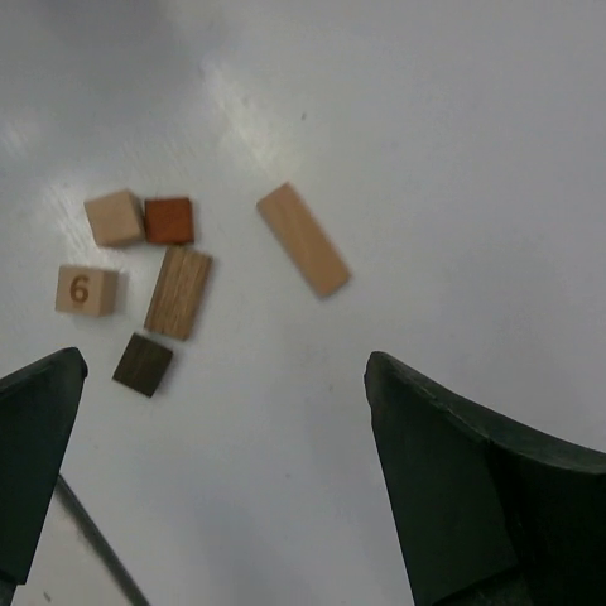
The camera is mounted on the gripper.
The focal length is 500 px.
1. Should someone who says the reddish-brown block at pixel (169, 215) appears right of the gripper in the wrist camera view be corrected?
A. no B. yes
B. yes
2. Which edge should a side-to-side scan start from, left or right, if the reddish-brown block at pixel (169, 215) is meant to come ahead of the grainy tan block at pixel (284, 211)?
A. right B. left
B. left
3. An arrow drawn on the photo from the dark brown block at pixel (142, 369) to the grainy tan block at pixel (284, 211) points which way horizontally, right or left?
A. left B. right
B. right
